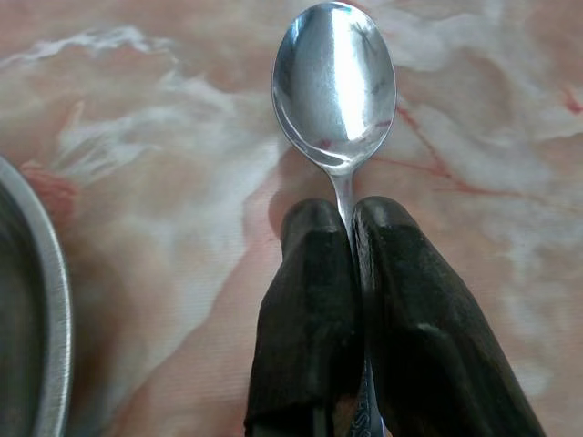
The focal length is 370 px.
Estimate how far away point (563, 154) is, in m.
0.180
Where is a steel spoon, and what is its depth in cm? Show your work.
Position in the image: (335, 86)
Opposite edges: (274, 107), (384, 137)
Span in the image = √((384 - 274)² + (137 - 107)²) = 114 px
True span ≈ 3.8 cm
Distance = focal length × true span / span in the image = 370 × 3.8 / 114 = 12.3 cm
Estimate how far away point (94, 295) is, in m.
0.126
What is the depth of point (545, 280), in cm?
14.5
